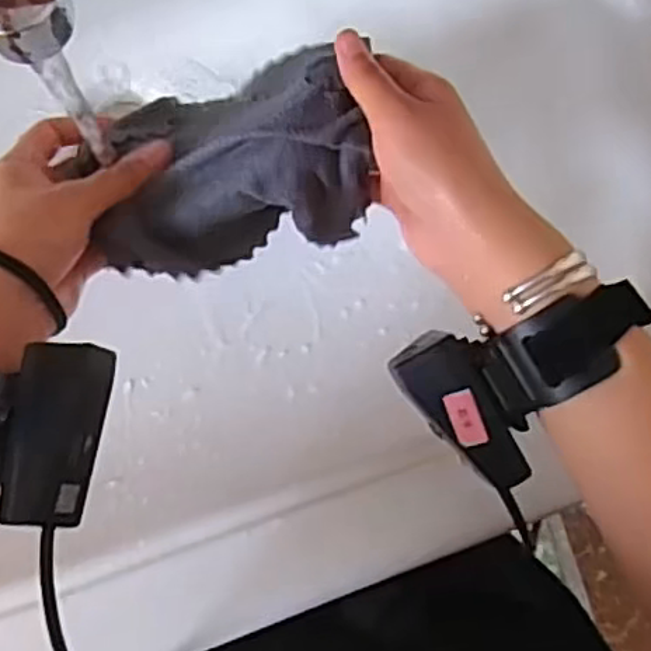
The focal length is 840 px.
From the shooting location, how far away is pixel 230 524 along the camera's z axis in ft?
1.428

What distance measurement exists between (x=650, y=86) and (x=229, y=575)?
0.347 meters

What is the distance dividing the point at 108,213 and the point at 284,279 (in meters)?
0.158

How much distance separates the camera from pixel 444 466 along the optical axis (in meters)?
0.423

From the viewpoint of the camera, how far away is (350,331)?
52.6 centimetres

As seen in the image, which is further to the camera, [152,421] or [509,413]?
[152,421]

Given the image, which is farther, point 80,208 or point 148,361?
point 148,361

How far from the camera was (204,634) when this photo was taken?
16.72 inches

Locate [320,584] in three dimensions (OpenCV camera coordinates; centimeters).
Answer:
(-0.2, 12.1, 42.9)

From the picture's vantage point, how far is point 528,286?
1.134 ft

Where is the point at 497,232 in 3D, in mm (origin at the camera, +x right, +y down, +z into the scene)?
(71, -39, 346)

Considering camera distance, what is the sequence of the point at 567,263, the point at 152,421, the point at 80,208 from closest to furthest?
the point at 567,263
the point at 80,208
the point at 152,421

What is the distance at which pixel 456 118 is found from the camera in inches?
14.35

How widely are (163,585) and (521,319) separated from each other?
0.704 ft

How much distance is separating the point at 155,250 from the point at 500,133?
0.809 ft

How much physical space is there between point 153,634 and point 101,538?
5.3cm

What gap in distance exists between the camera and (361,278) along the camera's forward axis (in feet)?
1.765

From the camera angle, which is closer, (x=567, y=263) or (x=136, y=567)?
(x=567, y=263)

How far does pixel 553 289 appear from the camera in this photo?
0.346 meters

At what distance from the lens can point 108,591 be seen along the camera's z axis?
421mm

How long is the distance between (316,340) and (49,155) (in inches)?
7.60

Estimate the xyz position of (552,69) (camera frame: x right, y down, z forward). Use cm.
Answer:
(13.9, -15.6, 49.6)

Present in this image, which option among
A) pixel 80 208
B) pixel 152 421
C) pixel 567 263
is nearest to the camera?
pixel 567 263
